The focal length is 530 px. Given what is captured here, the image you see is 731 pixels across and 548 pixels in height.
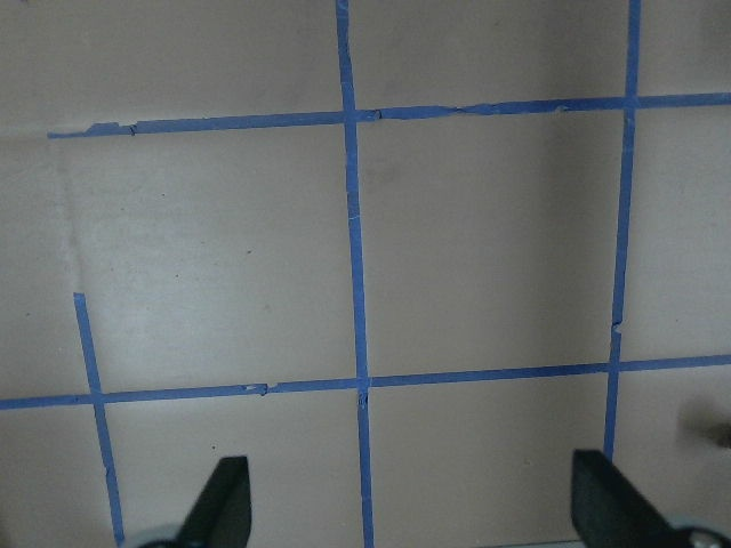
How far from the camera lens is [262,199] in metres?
0.454

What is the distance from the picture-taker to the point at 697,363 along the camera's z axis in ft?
1.656

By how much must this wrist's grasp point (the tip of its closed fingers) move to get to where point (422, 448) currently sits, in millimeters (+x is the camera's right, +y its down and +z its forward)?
(37, 113, 354)

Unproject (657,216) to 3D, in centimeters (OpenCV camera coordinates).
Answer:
(25.4, -4.8, 47.1)

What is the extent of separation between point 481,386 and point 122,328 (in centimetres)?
33.4

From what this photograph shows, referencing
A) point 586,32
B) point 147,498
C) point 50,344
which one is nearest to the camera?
point 586,32

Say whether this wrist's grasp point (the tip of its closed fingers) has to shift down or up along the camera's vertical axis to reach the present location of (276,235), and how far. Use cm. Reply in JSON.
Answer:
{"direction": "up", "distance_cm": 9.0}

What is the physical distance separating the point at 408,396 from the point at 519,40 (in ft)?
1.075

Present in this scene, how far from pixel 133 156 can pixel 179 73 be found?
8.0 centimetres

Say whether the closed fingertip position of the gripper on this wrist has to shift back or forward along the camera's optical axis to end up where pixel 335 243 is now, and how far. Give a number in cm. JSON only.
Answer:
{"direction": "forward", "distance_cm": 30.6}

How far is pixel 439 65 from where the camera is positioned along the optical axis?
0.435 meters

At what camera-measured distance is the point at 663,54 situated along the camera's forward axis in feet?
1.441

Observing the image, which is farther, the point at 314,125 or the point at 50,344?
the point at 50,344

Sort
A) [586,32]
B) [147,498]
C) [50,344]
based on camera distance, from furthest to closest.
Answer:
[147,498] → [50,344] → [586,32]

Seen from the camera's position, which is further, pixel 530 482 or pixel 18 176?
pixel 530 482

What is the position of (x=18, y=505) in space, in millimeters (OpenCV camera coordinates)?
(-345, 230, 511)

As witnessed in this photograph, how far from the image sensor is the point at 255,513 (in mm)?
523

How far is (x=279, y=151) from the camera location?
0.445m

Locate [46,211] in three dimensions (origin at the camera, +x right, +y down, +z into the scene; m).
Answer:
(-0.278, -0.050, 0.449)

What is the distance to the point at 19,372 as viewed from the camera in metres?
0.481

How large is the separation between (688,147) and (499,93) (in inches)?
6.86

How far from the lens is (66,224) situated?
1.483 feet

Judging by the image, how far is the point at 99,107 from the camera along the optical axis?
1.416 ft

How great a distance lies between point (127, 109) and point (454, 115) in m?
0.270

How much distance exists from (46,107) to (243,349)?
0.853ft

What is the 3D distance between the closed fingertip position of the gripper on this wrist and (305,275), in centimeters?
32.4

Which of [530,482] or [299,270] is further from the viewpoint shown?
[530,482]
